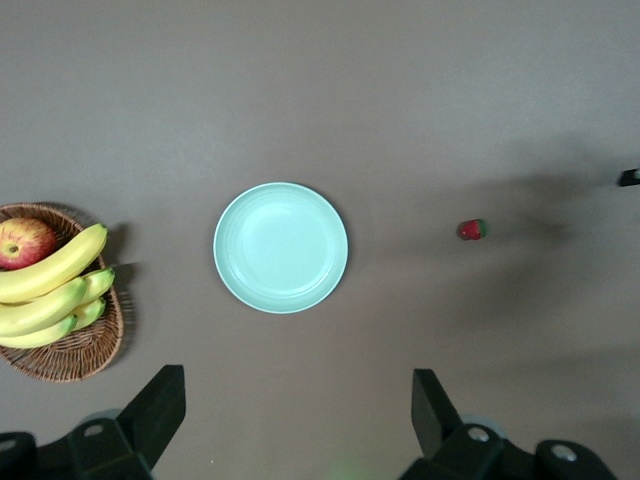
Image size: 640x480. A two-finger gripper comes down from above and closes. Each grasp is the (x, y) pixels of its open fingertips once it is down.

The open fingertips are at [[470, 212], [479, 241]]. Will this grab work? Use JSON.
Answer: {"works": true}

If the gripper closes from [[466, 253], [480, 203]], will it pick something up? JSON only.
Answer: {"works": true}

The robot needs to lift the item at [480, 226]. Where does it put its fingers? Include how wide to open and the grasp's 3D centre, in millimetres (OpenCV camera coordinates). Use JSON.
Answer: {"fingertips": [[466, 213], [476, 242]], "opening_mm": 49, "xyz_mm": [229, -25, 596]}

